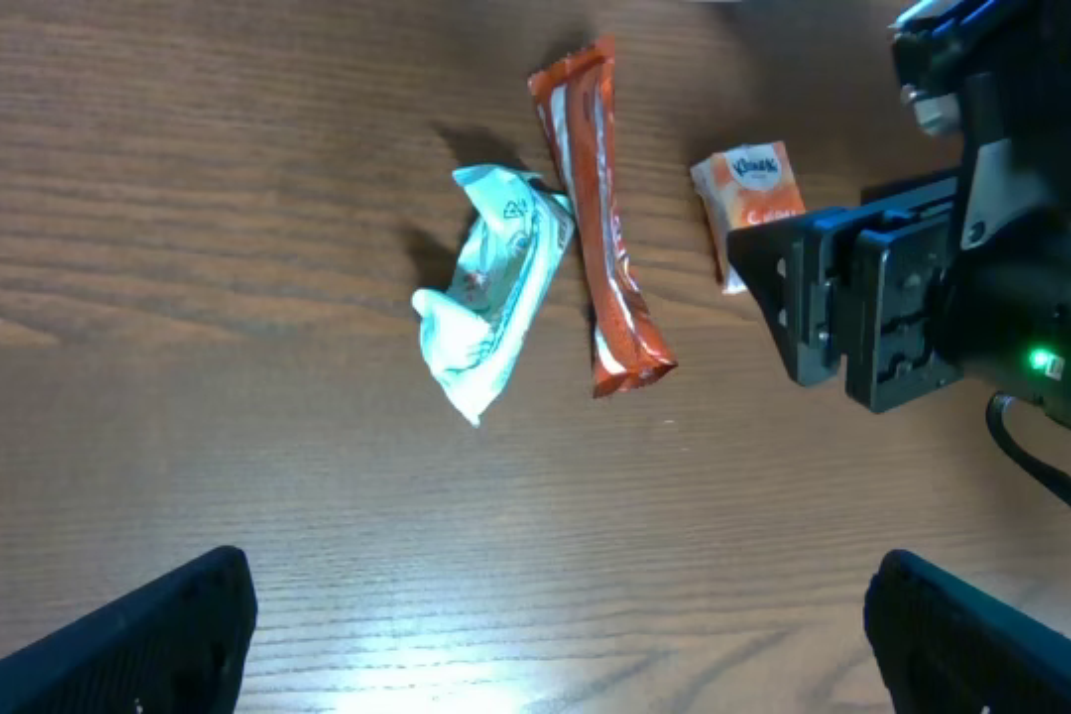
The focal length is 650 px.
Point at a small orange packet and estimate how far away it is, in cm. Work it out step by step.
Position in the image: (572, 88)
Endpoints: (570, 55), (634, 388)
Apparent span = √((634 - 570)² + (388 - 55)²) = 339 px
True span ≈ 17.3 cm
Distance = focal length × true span / apparent span = 650 × 17.3 / 339 = 33.2 cm
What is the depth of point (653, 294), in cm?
35.8
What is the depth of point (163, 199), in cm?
29.3
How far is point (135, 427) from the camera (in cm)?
28.9
